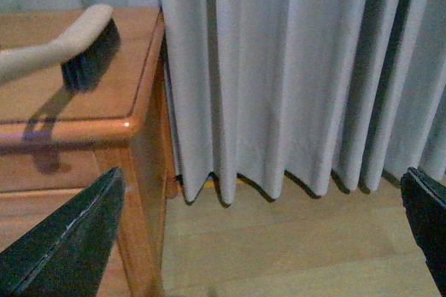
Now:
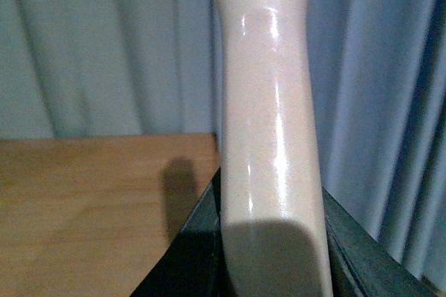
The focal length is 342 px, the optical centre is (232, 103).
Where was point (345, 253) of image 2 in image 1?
on the gripper
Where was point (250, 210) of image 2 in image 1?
moved
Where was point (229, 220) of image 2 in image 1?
moved
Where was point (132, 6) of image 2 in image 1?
out of view
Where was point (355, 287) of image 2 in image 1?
on the gripper
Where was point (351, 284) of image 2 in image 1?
on the gripper
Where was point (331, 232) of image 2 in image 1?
on the gripper
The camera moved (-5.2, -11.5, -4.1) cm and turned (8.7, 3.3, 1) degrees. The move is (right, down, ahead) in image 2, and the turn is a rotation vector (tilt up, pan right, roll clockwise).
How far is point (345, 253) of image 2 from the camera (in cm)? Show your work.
Same point in image 1: it moves with the camera, so can't triangulate
Depth ≈ 6.7 cm
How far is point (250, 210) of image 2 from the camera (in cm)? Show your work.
Same point in image 1: it moved, so can't triangulate
Depth ≈ 7.2 cm
